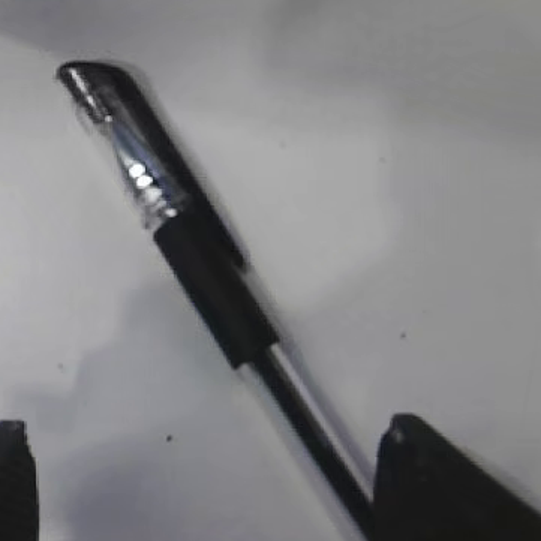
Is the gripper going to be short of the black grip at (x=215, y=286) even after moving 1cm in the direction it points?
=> yes
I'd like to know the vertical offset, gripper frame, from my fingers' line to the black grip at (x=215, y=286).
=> up by 1.6cm
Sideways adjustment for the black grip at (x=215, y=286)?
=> right by 0.3cm
